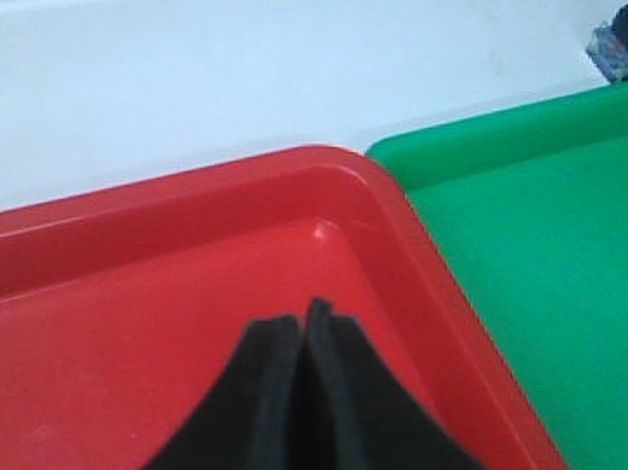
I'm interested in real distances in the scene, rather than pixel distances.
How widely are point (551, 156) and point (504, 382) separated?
0.17 meters

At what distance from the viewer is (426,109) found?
47.2cm

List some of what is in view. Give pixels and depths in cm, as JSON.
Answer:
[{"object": "red tray", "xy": [92, 374], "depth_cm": 35.2}]

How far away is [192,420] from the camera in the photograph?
92mm

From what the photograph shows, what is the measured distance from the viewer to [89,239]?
0.36 m

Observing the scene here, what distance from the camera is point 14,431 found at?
0.33 meters

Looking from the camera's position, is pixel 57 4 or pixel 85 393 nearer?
pixel 85 393

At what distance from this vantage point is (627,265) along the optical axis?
0.44m

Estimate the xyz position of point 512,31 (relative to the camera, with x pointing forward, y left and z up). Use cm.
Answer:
(52.3, -12.4, 12.6)

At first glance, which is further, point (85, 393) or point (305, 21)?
point (305, 21)

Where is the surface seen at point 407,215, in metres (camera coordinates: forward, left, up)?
(0.390, -0.043, 0.009)

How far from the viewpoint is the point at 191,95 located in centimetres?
44.9

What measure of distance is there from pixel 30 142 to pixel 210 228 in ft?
0.34

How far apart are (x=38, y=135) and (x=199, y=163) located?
0.08 meters

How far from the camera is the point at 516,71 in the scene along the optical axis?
0.50 m

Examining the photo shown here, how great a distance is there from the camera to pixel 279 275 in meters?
0.40

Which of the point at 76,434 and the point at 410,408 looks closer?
the point at 410,408

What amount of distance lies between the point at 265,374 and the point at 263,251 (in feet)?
0.98
